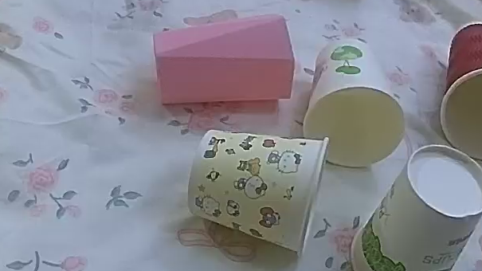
Suppose someone rolled the cartoon cup @ 251,184 directly at the white cup @ 353,108. Would it head toward the left or right of the photo? Return JSON.
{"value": "right"}
Sorting detections by x descending, would the white cup @ 353,108 come after or before an object sitting exactly at the image centre? Return JSON.
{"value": "before"}
If you convert top-origin pixel y to y-up coordinates using y' = height - y, which has the smaller y', the cartoon cup @ 251,184 or the white cup @ 353,108? Return JSON.
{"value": "the cartoon cup"}
Does a band rising from the image's bottom edge touch the cartoon cup @ 251,184 before it touches the white cup @ 353,108? Return JSON.
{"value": "yes"}
